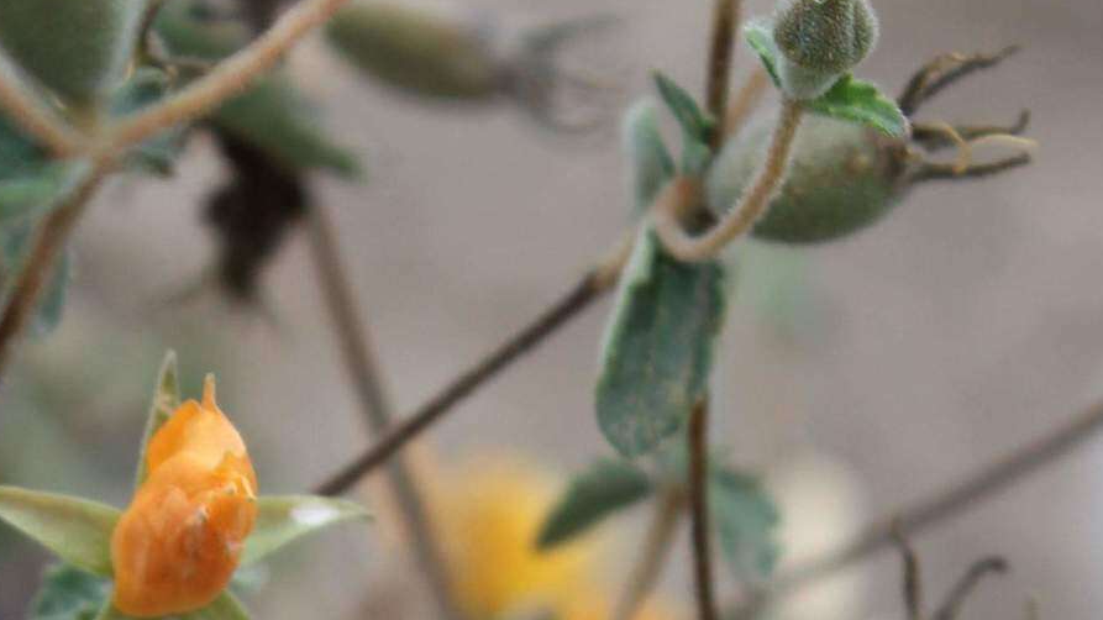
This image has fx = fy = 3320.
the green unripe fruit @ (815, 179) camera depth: 19.6 cm
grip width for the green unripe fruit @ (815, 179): 0.7 cm
